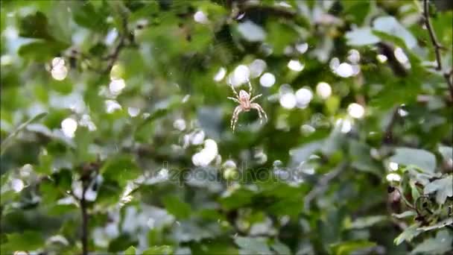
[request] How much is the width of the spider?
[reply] Approx. 1.6 cm.
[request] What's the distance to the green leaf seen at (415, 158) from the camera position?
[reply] Approx. 63.5 cm.
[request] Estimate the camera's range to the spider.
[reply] Approx. 64.6 cm.
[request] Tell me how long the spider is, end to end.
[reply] Approx. 3.2 cm.
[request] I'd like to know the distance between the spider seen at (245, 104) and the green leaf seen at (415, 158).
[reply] Approx. 10.8 cm.
